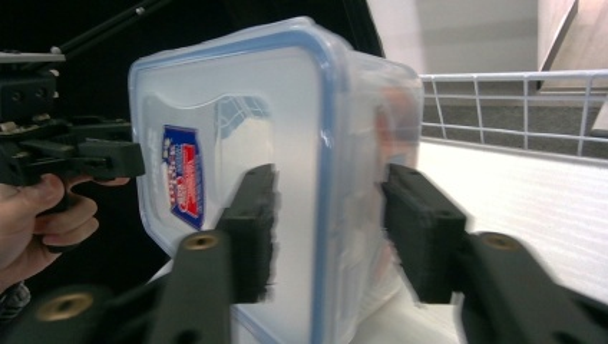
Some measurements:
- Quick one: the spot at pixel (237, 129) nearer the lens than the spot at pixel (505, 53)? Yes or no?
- yes
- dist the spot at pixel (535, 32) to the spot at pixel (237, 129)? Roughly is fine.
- roughly 1.6m
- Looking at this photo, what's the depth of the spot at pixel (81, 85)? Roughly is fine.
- 1.0m from the camera.
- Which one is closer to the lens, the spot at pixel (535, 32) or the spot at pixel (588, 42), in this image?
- The spot at pixel (535, 32) is closest.
